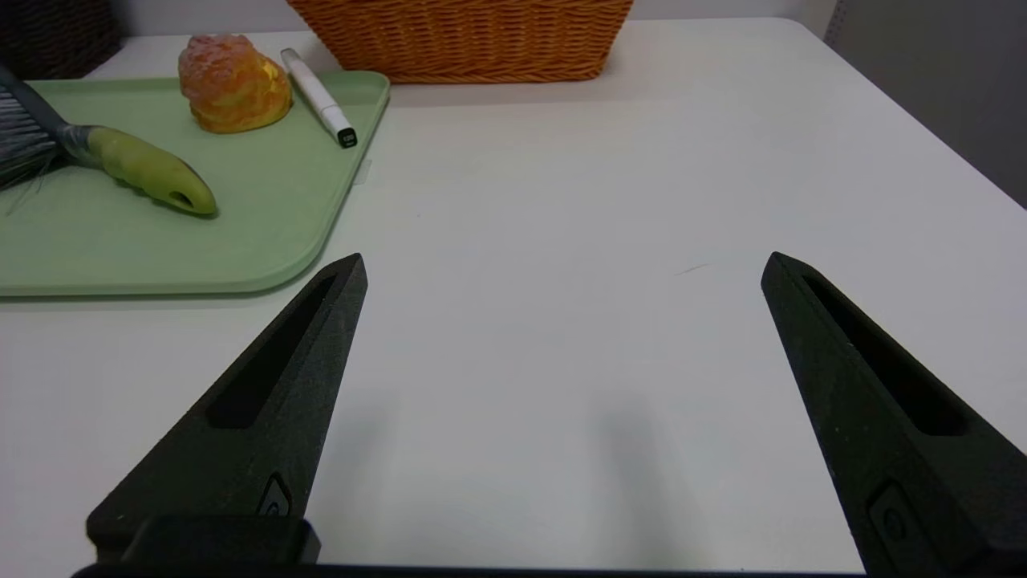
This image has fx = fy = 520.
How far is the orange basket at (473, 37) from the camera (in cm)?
42.0
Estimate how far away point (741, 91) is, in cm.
42.3
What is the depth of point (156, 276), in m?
0.279
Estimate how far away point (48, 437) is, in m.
0.212
